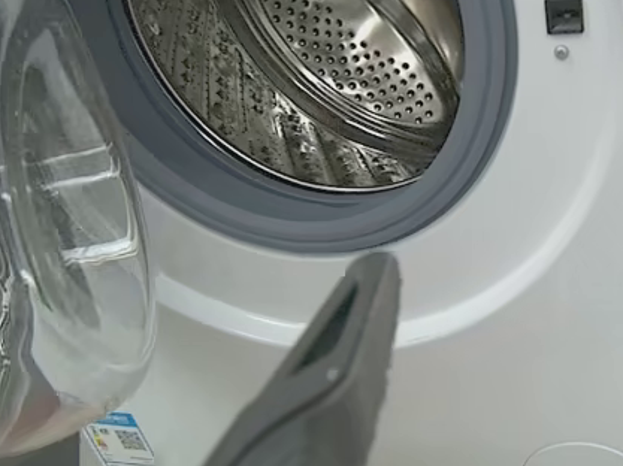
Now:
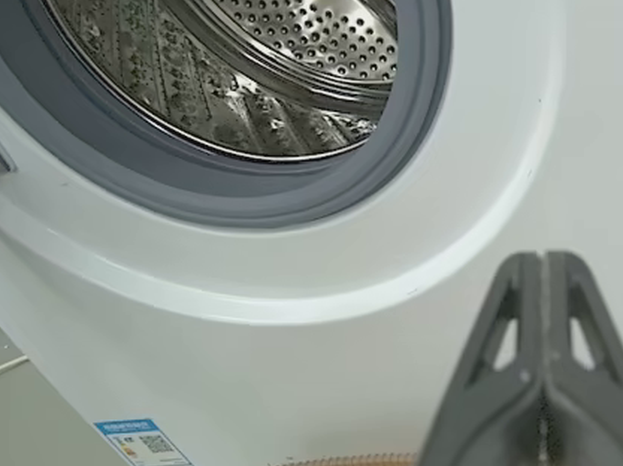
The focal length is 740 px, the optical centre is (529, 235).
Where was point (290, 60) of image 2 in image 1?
[331, 89]
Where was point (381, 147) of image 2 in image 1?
[424, 194]
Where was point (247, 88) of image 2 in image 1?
[284, 108]
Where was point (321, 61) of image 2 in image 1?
[360, 95]
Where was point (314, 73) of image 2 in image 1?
[351, 106]
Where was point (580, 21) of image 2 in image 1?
out of view
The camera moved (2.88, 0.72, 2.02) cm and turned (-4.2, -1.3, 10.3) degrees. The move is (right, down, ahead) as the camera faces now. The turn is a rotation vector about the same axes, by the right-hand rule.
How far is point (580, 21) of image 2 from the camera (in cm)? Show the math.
In image 1: out of view, so can't triangulate
Depth by eye ≈ 41.7 cm
